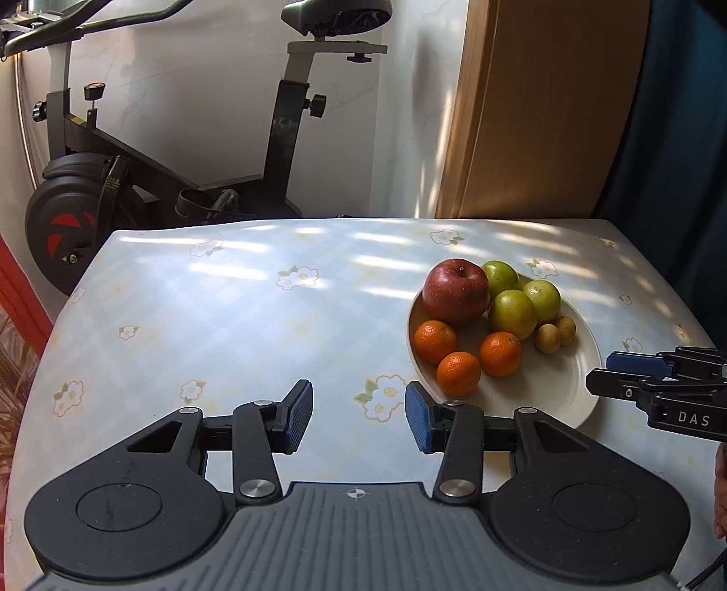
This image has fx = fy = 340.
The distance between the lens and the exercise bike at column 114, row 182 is 59.8 centimeters.
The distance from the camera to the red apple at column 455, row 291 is 27.3 centimeters.
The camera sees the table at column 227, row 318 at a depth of 31.6 centimeters.
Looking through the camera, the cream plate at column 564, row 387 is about 26.8 centimeters away.
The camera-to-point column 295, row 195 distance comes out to 106.3 centimeters.
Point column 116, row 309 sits 31.7 centimeters from the camera.
